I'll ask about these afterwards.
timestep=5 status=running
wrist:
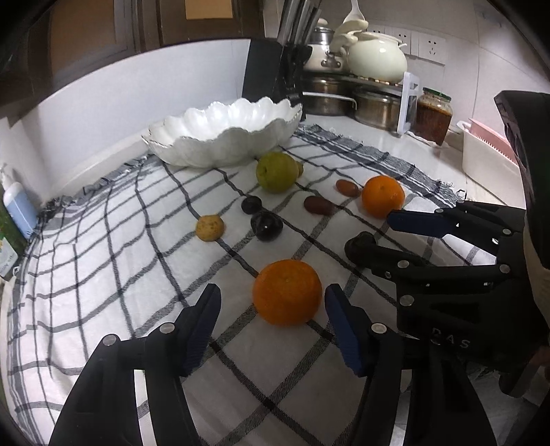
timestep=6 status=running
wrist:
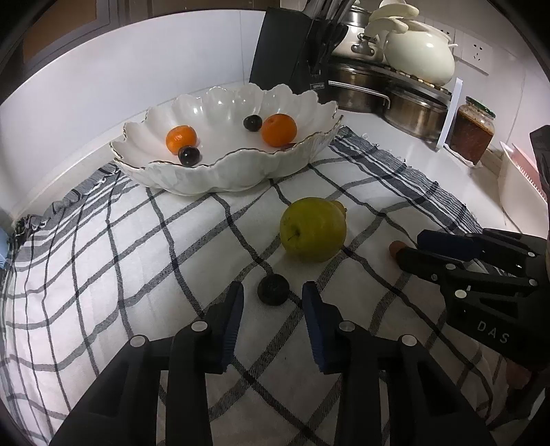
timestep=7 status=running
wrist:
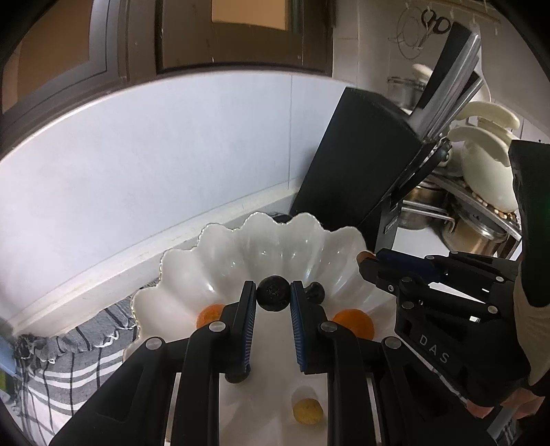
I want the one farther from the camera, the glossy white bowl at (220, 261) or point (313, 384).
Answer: The glossy white bowl at (220, 261), it's more distant.
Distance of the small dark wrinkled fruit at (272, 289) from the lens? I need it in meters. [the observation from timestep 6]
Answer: Estimated at 0.136 m.
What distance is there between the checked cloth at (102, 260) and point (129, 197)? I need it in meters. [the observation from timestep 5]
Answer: Best guess: 0.130 m.
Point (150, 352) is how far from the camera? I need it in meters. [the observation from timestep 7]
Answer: I'd estimate 0.057 m.
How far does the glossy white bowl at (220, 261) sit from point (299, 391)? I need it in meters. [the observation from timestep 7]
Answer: Around 0.171 m, point to point.
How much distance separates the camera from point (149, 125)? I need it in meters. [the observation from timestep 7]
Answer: It's roughly 0.177 m from the lens.
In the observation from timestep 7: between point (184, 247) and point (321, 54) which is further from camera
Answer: It would be point (321, 54).
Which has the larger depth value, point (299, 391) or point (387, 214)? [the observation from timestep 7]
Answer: Farther: point (387, 214)
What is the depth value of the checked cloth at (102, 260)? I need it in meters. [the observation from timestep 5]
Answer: It's 0.183 m away.
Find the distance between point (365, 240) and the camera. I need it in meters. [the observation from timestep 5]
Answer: About 0.153 m from the camera.
